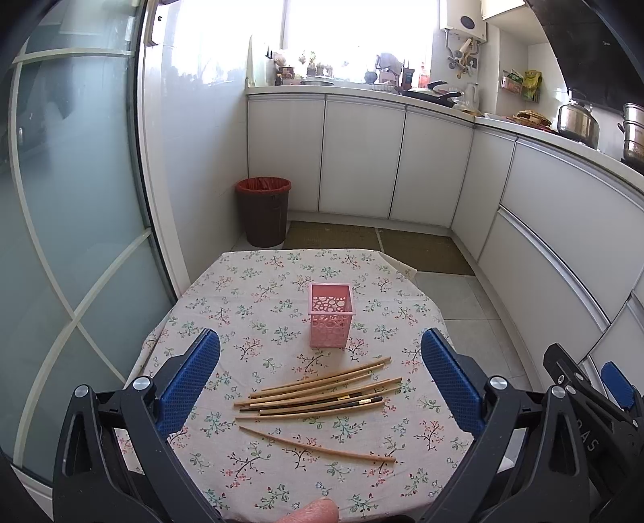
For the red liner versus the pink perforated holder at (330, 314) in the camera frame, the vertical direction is up.
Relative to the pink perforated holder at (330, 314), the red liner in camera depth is farther.
